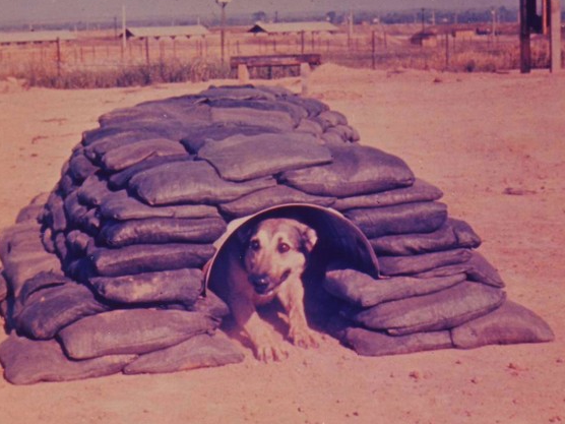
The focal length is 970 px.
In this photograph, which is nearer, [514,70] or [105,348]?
[105,348]

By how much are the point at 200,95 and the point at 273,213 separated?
329cm

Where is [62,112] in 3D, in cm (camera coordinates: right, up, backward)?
(-459, 208, -2019)

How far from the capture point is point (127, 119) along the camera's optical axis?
27.7ft

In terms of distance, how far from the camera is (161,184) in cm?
601

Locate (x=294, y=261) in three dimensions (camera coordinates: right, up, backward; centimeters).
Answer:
(8, -33, -650)

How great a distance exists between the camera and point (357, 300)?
611 cm

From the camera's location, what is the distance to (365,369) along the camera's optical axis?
5723 mm

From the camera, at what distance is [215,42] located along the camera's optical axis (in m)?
67.0

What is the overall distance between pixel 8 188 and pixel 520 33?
45.4 ft

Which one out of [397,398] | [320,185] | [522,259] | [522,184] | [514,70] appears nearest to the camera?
[397,398]

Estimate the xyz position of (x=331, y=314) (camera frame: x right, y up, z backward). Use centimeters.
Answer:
(35, -72, -681)

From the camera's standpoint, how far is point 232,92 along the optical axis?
31.3ft

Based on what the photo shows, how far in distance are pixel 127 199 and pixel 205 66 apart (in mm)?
22688

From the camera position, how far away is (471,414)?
5000 millimetres

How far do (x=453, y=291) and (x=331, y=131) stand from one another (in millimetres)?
2872

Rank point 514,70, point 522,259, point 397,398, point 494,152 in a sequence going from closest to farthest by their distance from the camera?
point 397,398
point 522,259
point 494,152
point 514,70

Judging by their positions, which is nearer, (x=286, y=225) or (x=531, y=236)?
(x=286, y=225)

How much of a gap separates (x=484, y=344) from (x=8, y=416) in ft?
9.55

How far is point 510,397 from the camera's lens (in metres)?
5.24

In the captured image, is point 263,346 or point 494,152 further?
point 494,152

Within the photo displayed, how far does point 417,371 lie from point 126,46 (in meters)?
60.2

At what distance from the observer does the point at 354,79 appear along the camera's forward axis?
82.9 feet
